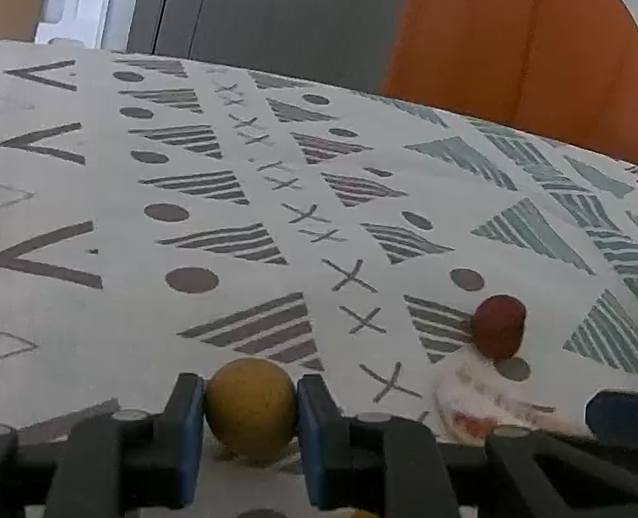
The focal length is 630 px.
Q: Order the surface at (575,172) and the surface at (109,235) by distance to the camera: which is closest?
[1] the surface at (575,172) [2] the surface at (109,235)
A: 2
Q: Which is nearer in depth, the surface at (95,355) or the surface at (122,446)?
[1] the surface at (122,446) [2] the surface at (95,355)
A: 1
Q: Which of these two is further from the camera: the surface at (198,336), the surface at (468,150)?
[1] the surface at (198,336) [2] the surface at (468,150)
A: 2
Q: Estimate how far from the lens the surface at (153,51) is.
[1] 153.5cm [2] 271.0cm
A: 1
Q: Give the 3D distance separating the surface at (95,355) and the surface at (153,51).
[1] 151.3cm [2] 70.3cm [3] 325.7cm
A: 1
